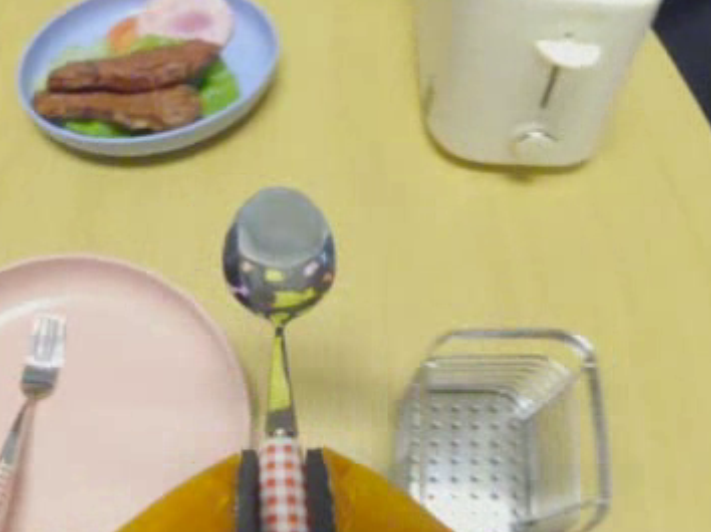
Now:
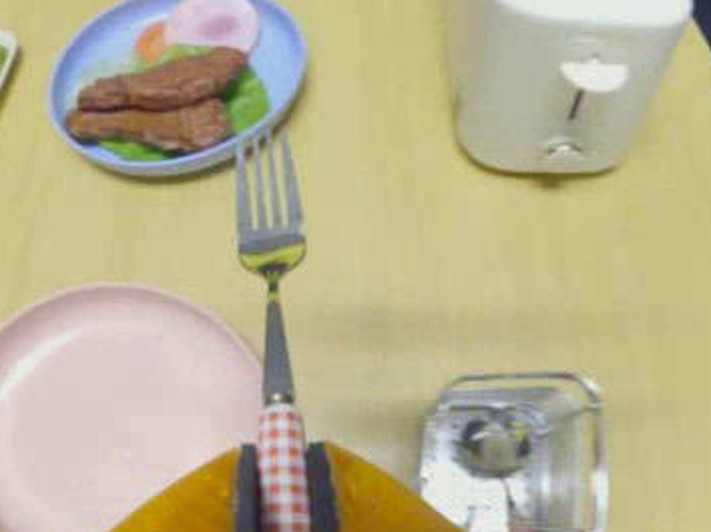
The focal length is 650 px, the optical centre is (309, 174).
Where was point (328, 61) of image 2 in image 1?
[300, 58]
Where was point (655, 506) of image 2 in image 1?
[648, 492]
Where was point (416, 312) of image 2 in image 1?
[388, 294]
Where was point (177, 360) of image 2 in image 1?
[137, 331]
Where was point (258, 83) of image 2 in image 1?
[228, 75]
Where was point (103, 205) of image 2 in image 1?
[66, 182]
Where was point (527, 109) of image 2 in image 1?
[501, 93]
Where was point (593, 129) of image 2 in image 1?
[565, 118]
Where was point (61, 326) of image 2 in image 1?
[13, 299]
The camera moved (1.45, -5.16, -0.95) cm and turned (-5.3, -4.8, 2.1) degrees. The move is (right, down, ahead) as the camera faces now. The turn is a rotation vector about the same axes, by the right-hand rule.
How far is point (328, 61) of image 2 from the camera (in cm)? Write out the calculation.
Match in image 1: (300, 58)
Lens distortion: too large to triangulate
Depth by eye ~ 51.7 cm
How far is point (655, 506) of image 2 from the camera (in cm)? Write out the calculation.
Match in image 1: (648, 492)
Lens distortion: too large to triangulate
Depth by eye ~ 28.1 cm
